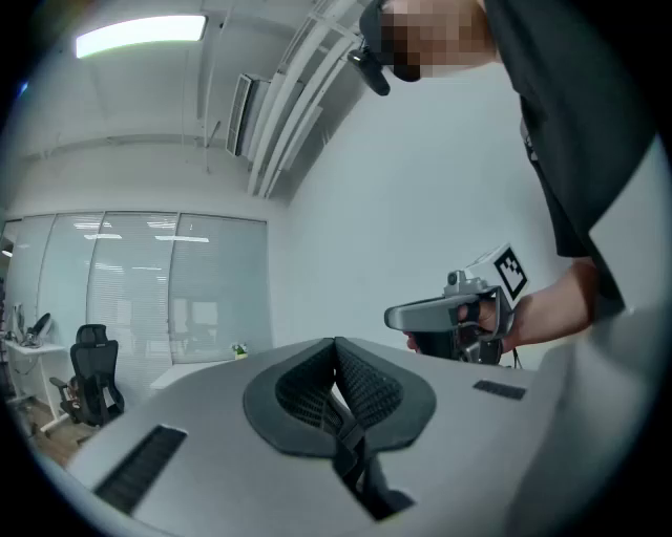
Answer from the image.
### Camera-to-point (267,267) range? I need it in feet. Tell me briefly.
Seen from the camera, point (267,267) lies at a depth of 5.9 feet.

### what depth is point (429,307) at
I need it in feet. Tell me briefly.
In this image, the depth of point (429,307) is roughly 0.5 feet.

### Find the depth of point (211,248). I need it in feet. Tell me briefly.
The range from the camera to point (211,248) is 4.9 feet.

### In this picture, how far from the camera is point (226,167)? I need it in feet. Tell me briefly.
From the lens, point (226,167) is about 5.6 feet away.

